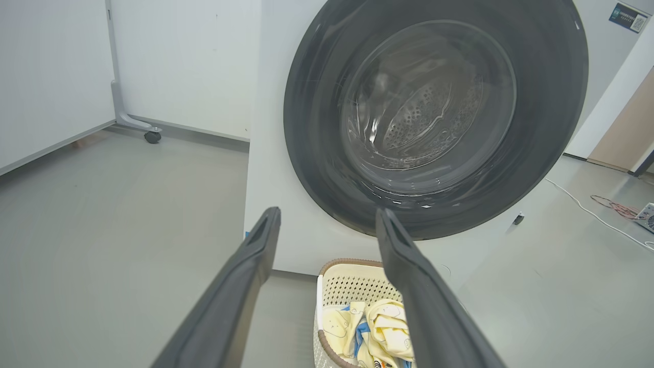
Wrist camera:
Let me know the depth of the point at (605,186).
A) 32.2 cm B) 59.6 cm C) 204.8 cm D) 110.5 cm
C) 204.8 cm
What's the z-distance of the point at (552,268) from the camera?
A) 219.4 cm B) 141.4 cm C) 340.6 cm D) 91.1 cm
D) 91.1 cm
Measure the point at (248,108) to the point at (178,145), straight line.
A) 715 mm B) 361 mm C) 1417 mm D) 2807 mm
B) 361 mm
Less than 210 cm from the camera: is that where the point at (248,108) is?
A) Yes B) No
A) Yes
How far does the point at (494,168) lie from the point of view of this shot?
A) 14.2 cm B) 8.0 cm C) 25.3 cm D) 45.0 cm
D) 45.0 cm
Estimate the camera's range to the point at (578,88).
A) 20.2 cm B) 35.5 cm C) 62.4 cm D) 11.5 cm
B) 35.5 cm
